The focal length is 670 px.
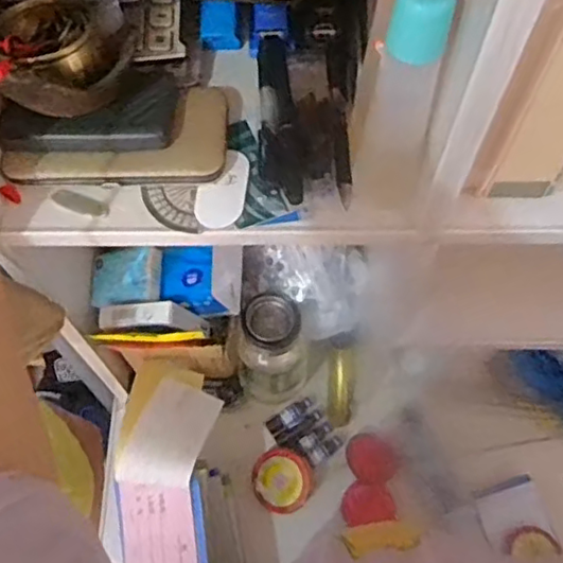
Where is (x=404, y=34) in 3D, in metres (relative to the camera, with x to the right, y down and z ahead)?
(0.060, -0.121, 0.327)

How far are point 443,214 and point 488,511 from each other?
47.4cm

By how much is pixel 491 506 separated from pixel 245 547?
29.0cm

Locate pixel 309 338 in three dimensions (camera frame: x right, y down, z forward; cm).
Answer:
(3.1, 6.6, 76.9)

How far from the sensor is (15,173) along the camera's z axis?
1.514ft

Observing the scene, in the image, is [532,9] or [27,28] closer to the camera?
[532,9]

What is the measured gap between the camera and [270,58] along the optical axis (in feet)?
1.630

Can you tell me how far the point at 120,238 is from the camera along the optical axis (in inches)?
18.13

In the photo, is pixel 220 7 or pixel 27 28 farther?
pixel 220 7

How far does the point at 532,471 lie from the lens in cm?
80.7

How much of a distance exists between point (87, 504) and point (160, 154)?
1.806 feet

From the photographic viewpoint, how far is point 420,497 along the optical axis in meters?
0.794

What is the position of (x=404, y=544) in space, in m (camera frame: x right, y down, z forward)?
(0.057, 0.123, 0.318)

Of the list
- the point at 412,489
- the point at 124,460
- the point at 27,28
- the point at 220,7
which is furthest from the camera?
the point at 412,489

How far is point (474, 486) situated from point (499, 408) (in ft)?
0.323

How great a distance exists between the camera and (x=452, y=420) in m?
0.815

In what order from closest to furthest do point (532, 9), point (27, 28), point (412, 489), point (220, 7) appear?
1. point (532, 9)
2. point (27, 28)
3. point (220, 7)
4. point (412, 489)

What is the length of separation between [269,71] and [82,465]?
1.904 feet

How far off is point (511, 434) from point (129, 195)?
576 millimetres

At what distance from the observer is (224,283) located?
671mm

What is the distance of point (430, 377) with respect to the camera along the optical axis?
823 mm

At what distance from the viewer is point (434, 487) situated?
79.9 cm

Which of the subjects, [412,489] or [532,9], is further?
[412,489]
